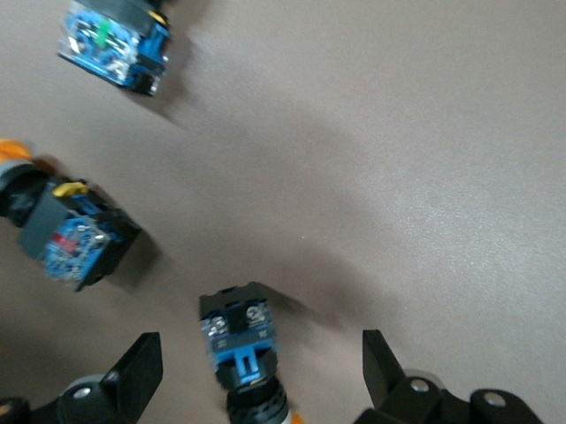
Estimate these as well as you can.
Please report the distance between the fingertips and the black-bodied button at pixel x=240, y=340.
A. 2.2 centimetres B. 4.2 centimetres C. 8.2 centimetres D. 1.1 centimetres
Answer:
A
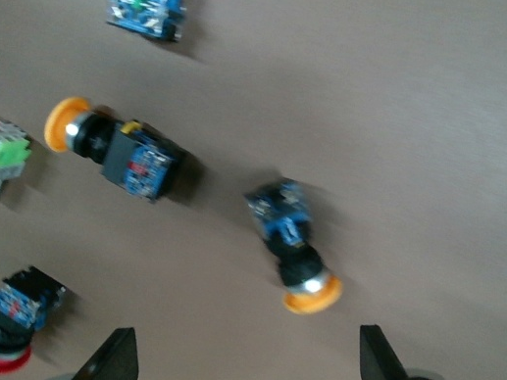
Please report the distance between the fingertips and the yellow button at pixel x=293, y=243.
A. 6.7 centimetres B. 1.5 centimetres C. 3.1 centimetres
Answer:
A
